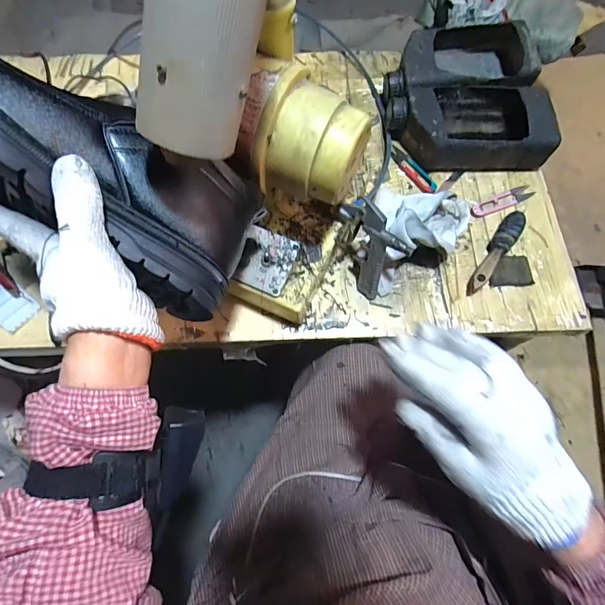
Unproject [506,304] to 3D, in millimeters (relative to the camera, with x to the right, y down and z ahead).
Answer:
(264, 2, 499)

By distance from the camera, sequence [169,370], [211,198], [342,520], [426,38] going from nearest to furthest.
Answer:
[211,198], [342,520], [426,38], [169,370]

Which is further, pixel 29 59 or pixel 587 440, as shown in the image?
pixel 587 440

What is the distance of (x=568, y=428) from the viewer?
3.076 feet

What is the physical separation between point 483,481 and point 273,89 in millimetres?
345

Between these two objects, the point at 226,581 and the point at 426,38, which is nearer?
the point at 226,581

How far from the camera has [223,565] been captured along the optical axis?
1.292ft

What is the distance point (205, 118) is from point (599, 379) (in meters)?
1.135

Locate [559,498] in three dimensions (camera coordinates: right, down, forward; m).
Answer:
(0.169, 0.129, 0.252)

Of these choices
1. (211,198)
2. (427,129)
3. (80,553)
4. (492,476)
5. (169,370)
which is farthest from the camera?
(169,370)

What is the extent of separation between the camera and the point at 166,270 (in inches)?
11.42

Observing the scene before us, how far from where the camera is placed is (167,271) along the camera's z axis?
290 mm

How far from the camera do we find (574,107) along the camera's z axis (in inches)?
51.79

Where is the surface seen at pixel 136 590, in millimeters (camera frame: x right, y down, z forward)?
(-105, 183, 244)

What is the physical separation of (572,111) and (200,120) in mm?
1559

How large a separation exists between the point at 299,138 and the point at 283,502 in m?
0.365

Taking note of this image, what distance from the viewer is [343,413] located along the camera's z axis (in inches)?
17.74

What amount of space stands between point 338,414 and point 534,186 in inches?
17.30

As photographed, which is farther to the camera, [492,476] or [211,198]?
[211,198]

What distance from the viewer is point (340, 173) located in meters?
0.351

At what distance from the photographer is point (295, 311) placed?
439 millimetres

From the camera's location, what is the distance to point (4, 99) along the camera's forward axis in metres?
0.240

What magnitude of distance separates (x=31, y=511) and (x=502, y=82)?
2.358 feet
